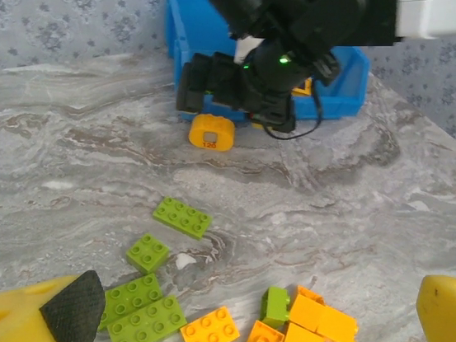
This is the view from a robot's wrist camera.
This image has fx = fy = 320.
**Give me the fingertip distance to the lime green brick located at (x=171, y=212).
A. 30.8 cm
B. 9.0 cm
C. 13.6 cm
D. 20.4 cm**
A

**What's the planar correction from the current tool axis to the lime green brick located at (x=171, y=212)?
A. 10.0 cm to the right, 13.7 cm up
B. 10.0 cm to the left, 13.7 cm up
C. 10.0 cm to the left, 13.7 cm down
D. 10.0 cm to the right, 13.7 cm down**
C

